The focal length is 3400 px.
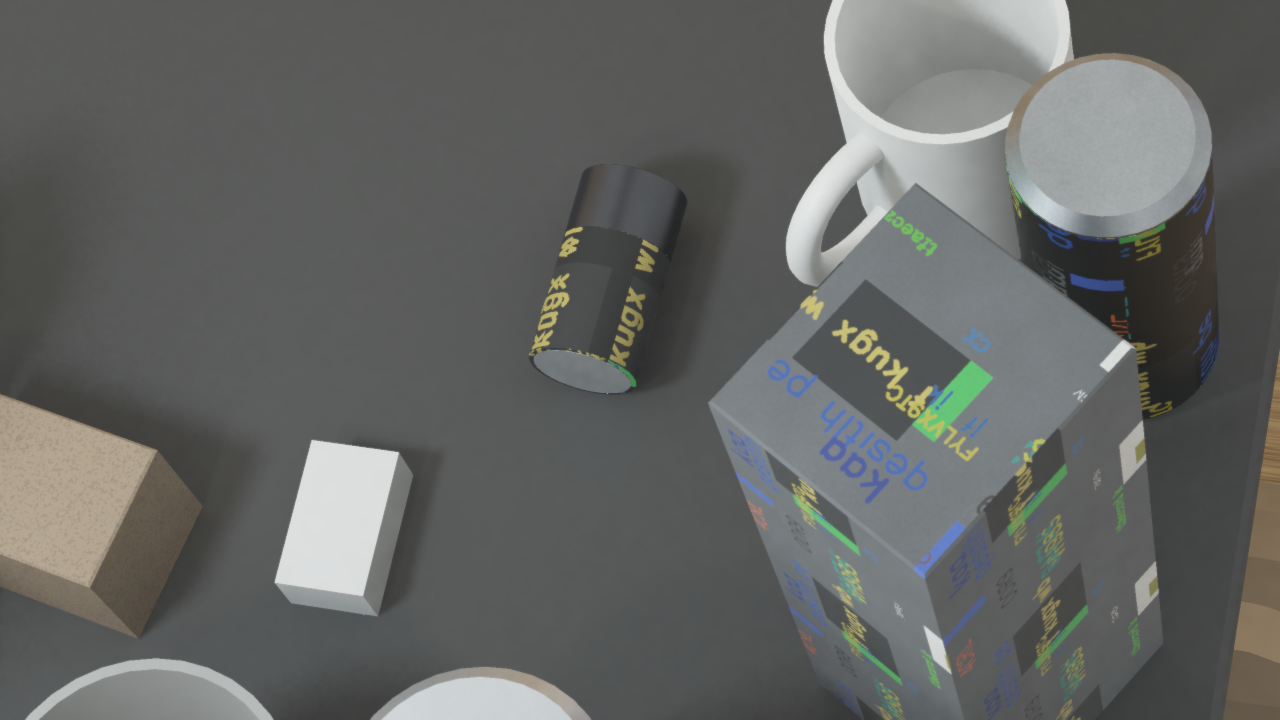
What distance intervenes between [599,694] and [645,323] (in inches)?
4.33

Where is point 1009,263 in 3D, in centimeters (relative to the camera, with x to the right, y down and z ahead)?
(8.5, -2.2, 77.9)

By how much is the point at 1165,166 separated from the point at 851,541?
15.3cm

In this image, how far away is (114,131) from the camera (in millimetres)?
1083

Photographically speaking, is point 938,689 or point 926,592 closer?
point 926,592

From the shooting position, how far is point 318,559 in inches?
39.06

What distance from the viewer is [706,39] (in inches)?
41.70

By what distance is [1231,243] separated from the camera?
100.3 centimetres

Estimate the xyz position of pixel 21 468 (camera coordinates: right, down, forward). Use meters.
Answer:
(-0.179, 0.031, 0.987)

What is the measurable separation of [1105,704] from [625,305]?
18.1cm

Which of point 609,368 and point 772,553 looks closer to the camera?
point 772,553

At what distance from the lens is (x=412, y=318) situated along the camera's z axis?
103.9cm

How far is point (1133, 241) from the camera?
0.871 metres

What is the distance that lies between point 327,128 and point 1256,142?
0.943ft

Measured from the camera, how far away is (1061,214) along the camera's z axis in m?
0.870

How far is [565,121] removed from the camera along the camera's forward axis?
41.59 inches

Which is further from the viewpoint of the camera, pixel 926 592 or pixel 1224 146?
pixel 1224 146
